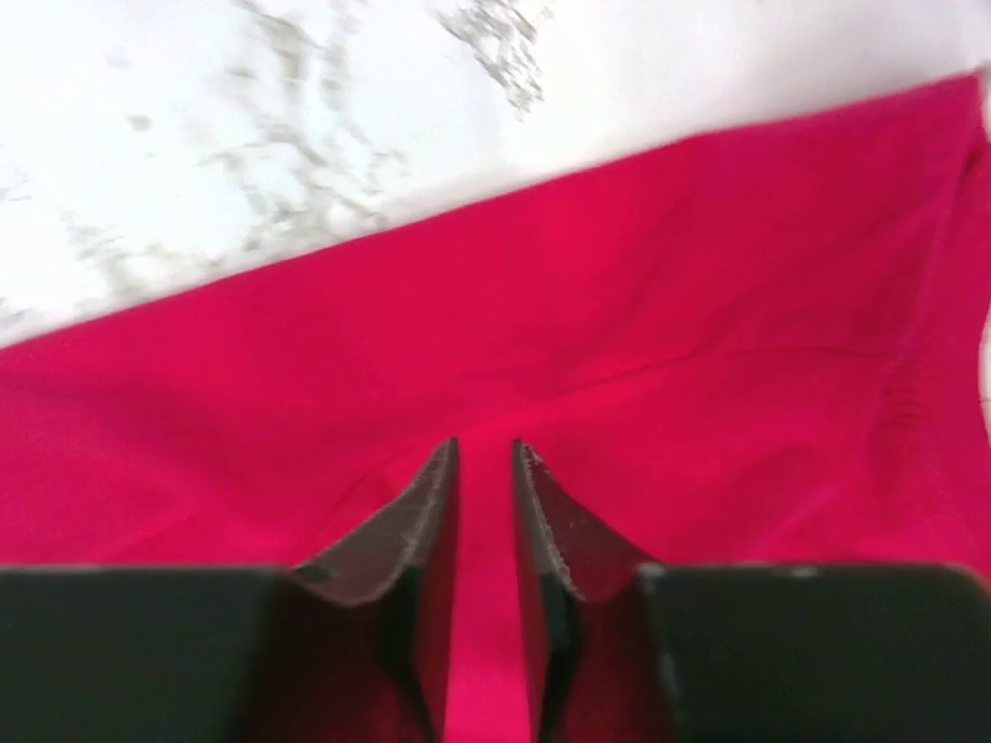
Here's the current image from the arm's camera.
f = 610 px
Where does the red cloth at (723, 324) sit laterally compared with the fingertips? Tell me briefly.
=> Looks like 82 mm to the right.
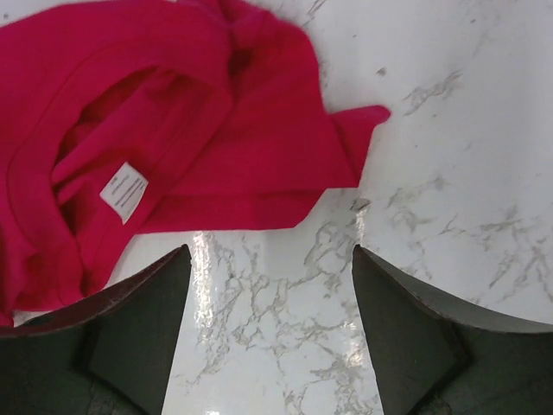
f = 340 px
Where does the red cloth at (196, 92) sit laterally compared with the fingertips? Tell me briefly.
=> Looks like 41 mm to the left.
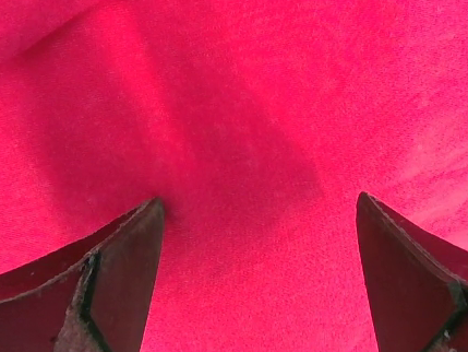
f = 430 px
Where does the red cloth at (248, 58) sit laterally compared with the fingertips? Tell me briefly.
=> Looks like 3 mm to the left.
